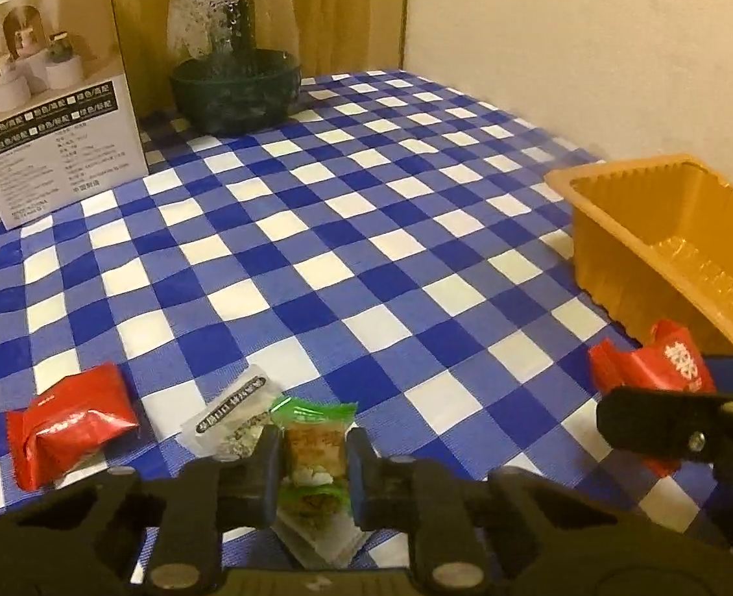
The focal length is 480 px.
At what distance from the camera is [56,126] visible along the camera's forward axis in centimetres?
29.3

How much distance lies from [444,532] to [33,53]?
368 mm

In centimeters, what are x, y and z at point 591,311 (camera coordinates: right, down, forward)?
(13.8, 0.7, 27.5)

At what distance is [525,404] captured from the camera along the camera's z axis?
22.2 centimetres

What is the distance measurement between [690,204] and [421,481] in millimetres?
378

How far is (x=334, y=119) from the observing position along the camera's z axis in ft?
1.53

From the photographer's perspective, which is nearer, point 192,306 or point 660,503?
point 660,503

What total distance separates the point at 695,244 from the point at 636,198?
99mm

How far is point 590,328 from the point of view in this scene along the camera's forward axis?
0.865 feet

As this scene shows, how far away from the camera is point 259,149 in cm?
40.5

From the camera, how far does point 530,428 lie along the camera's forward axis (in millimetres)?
211

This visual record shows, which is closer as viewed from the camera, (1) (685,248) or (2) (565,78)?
(1) (685,248)

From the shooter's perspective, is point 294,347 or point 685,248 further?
point 685,248

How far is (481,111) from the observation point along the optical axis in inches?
20.33

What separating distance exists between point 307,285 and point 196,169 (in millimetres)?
178

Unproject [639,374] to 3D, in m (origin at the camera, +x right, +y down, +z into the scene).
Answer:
(0.085, 0.022, 0.131)

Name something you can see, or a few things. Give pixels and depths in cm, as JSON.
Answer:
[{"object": "blue checked tablecloth", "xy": [329, 247], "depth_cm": 30.4}, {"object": "red foil packet", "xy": [71, 420], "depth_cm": 17.1}]

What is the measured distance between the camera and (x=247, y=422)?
0.18 metres
